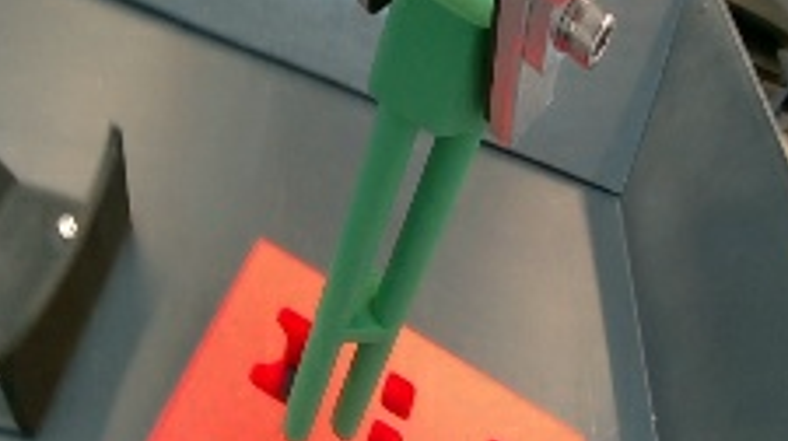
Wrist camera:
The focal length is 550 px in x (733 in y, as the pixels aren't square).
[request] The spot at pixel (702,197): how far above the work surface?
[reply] roughly 0.078 m
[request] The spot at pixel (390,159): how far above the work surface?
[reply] roughly 0.247 m
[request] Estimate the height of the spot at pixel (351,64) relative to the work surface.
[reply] roughly 0.016 m
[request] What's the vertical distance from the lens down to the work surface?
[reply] roughly 0.353 m
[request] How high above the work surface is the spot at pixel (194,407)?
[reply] roughly 0.050 m
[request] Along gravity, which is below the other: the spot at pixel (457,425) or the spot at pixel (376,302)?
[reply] the spot at pixel (457,425)
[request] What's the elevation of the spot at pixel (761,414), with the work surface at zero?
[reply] roughly 0.079 m
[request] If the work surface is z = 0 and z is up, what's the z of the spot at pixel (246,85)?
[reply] roughly 0.000 m
